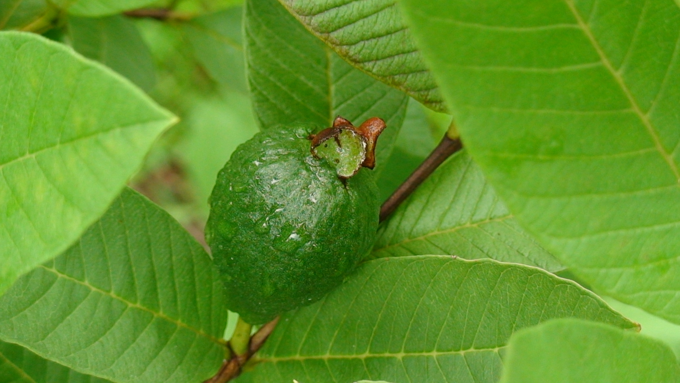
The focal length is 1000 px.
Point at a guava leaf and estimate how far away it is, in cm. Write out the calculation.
Location: (458, 221)
Edge pixels: (396, 210), (563, 268)
Size in pixels = sqrt((563 - 396)^2 + (268 - 210)^2) = 177 px
Physical size ≈ 4.3 cm
Distance = focal length * physical size / size in pixels = 1000 * 4.3 / 177 = 24.3 cm
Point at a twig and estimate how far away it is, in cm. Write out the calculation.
Location: (420, 174)
Edge pixels: (380, 221), (457, 137)
Size in pixels = sqrt((457 - 380)^2 + (221 - 137)^2) = 114 px
Physical size ≈ 2.8 cm
Distance = focal length * physical size / size in pixels = 1000 * 2.8 / 114 = 24.6 cm
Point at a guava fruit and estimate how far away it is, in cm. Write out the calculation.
Location: (293, 215)
Edge pixels: (232, 309), (370, 119)
Size in pixels = sqrt((370 - 232)^2 + (309 - 119)^2) = 235 px
Physical size ≈ 5.0 cm
Distance = focal length * physical size / size in pixels = 1000 * 5.0 / 235 = 21.3 cm
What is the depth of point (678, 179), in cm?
19.2
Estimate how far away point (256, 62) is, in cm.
24.4
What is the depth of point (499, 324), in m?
0.214
